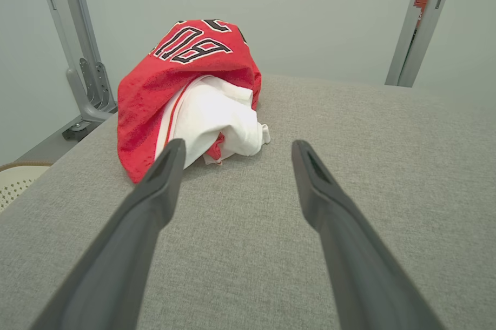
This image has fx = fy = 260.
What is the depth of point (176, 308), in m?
0.180
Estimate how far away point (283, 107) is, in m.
0.378
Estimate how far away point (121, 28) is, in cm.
86.9
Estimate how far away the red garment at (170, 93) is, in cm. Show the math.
True span ≈ 17.8 cm
Edge pixels: (118, 126), (247, 47)
Span in pixels = √((247 − 118)² + (126 − 47)²) = 151 px
Depth = focal length × true span ÷ span in pixels = 260 × 17.8 ÷ 151 = 30.6 cm
